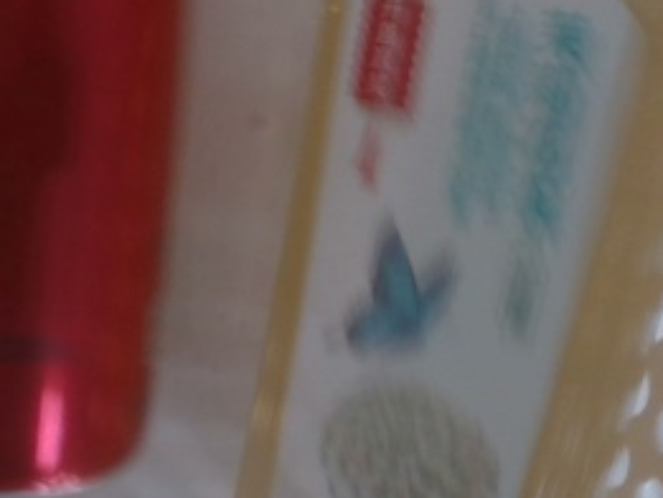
Point 163,41 is at a depth of 199 mm.
The distance between the camera and point 194,313 comes out to 249 mm.
The depth of point 377,69 is 179 mm.
Point 13,466 and point 166,466 are 69 mm apart.
Seen from the camera, point 13,466 lies at a depth of 191 mm.
Comparing point 499,349 and point 166,466, the smaller distance from the camera belongs to point 499,349.
The distance from the camera to point 491,311 is 184 mm.
Going straight from point 163,41 to point 377,69 covers 42 mm.
